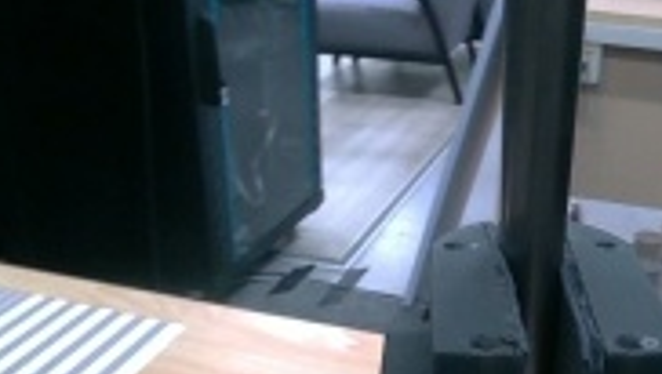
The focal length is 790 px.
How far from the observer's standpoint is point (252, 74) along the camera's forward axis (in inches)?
76.89

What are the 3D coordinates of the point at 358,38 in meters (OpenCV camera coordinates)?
(0.129, -0.630, 3.443)

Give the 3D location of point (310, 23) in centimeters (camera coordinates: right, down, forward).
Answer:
(-4.3, -43.3, 217.7)

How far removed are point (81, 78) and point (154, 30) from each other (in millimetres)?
176

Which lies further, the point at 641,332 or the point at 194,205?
the point at 194,205

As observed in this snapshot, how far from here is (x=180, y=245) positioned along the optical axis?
5.833ft

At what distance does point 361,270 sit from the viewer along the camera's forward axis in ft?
6.928

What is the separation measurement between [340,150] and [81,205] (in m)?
1.378

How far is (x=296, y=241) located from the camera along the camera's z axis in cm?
228.8

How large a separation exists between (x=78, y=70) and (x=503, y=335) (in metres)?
1.632

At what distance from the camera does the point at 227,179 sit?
185.1 centimetres

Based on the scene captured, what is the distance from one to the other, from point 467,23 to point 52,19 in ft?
7.837

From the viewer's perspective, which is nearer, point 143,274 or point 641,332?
point 641,332

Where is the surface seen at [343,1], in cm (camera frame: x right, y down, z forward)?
(6.8, -77.3, 341.0)

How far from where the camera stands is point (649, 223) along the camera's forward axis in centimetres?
225.0

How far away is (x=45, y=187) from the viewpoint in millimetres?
1753

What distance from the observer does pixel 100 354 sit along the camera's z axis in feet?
2.085

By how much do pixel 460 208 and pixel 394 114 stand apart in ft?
4.277

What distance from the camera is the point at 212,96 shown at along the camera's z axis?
1.707 meters

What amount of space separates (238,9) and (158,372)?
1360 millimetres
